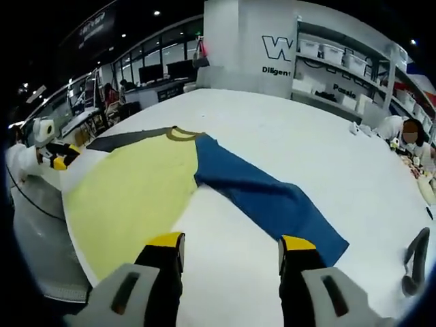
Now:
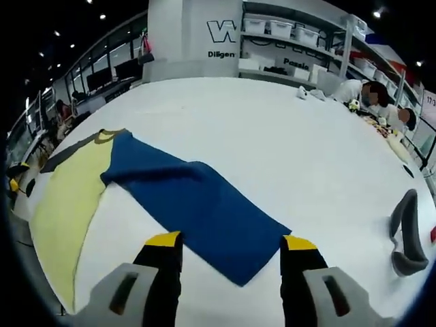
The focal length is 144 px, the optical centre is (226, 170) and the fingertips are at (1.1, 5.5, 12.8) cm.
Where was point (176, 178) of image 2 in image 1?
[274, 194]
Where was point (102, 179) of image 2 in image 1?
[196, 179]
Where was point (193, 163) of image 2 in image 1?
[289, 184]
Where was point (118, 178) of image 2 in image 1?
[213, 183]
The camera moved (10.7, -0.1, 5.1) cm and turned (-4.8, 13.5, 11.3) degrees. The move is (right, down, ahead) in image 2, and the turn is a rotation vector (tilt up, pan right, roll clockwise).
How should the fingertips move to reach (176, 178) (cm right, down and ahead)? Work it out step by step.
Same point in image 1: (274, 194)
Lens distortion: too large to triangulate
Depth by eye ≈ 20.4 cm
Right of the camera ≈ -7.4 cm
Down from the camera ≈ 1.1 cm
From the fingertips = (right, down, depth) − fingertips = (-7.4, 1.1, 20.4) − (1.1, 5.5, 12.8) = (-8.5, -4.4, 7.6) cm
Between the fingers? no
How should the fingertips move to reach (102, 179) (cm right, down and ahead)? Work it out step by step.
Same point in image 1: (196, 179)
Lens distortion: too large to triangulate
Depth by eye ≈ 18.5 cm
Right of the camera ≈ -21.9 cm
Down from the camera ≈ 1.6 cm
From the fingertips = (right, down, depth) − fingertips = (-21.9, 1.6, 18.5) − (1.1, 5.5, 12.8) = (-23.0, -3.9, 5.7) cm
Between the fingers? no
